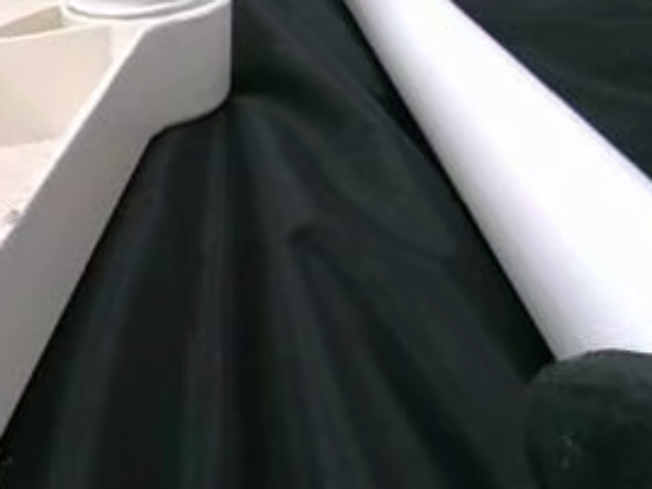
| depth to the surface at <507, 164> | 20.3 cm |
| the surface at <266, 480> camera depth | 16.6 cm |
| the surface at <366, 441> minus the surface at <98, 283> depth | -4.1 cm |
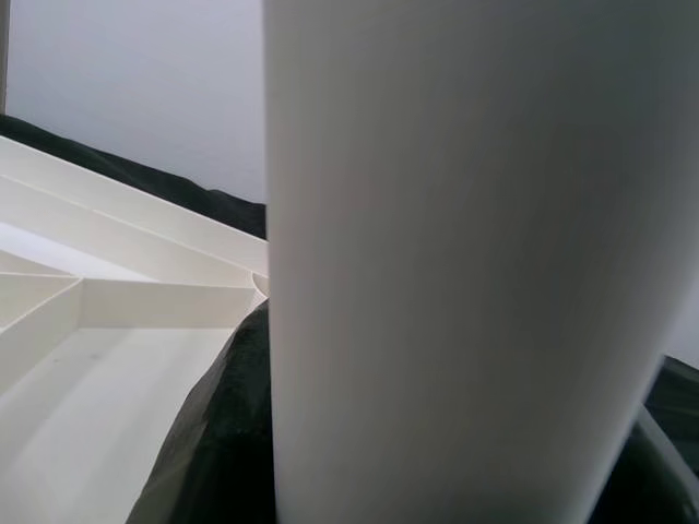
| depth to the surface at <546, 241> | 4.7 cm |
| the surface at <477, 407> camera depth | 5.6 cm |
